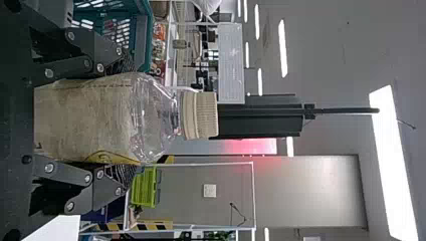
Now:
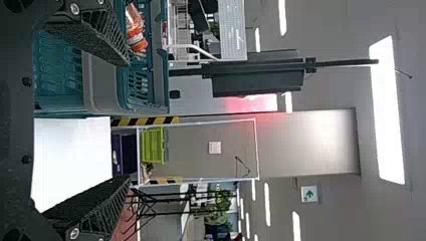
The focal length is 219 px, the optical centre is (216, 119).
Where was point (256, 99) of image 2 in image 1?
[256, 141]
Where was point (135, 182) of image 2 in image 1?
[120, 225]
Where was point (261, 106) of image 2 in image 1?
[261, 149]
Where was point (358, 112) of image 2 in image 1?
[361, 160]
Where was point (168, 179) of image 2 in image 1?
[157, 223]
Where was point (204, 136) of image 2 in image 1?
[199, 177]
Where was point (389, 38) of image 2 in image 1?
[388, 88]
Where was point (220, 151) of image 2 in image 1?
[215, 194]
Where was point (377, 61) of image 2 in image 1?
[377, 110]
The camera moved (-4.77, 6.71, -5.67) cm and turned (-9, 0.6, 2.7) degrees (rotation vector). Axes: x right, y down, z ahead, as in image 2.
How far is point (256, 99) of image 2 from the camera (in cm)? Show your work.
Same point in image 1: (256, 141)
Lens distortion: small
Corrected for the turn = (256, 141) rotated by (9, -0.6, -2.7) degrees = (254, 105)
Shift in y = 105 − 99 = 6 px, too small to triangulate
Estimated depth ≈ 239.9 cm
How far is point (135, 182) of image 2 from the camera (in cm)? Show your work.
Same point in image 1: (120, 225)
Lens distortion: small
Corrected for the turn = (120, 225) rotated by (9, -0.6, -2.7) degrees = (127, 190)
Shift in x = 127 − 135 = -8 px, too small to triangulate
Estimated depth ≈ 215.9 cm
